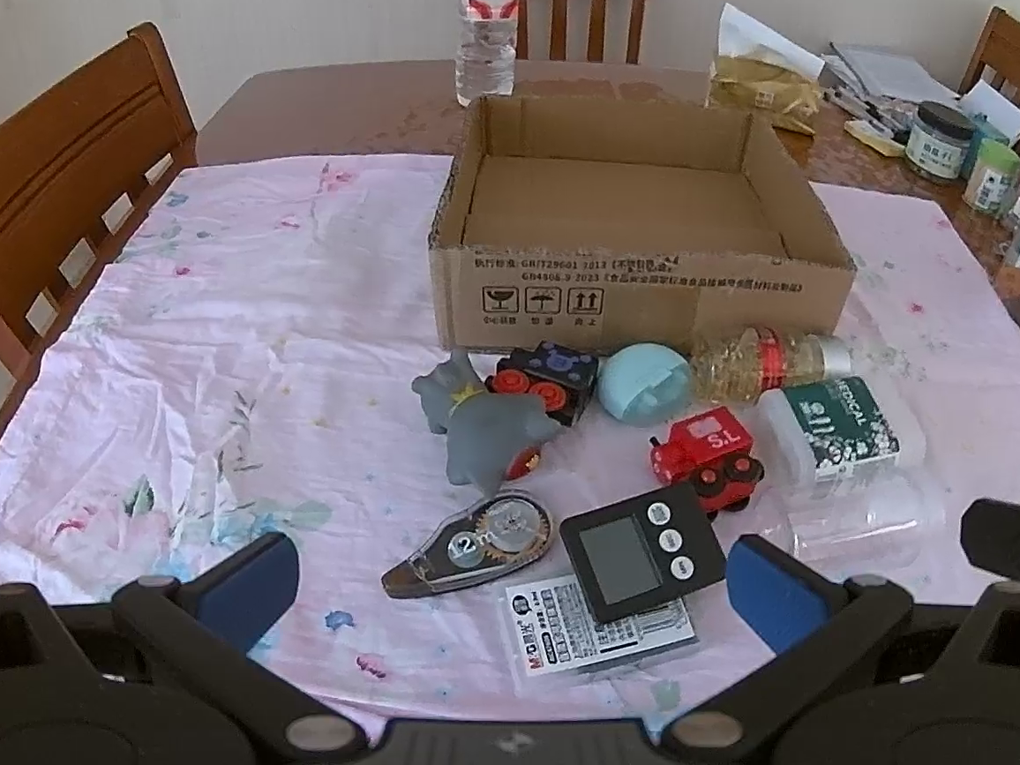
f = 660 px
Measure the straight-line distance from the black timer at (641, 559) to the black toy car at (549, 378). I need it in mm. 115
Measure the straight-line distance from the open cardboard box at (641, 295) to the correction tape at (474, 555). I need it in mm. 173
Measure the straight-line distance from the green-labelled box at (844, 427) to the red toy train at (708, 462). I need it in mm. 78
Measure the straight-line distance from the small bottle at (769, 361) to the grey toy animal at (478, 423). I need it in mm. 165
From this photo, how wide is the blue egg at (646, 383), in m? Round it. 0.06
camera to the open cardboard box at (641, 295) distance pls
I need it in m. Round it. 0.37
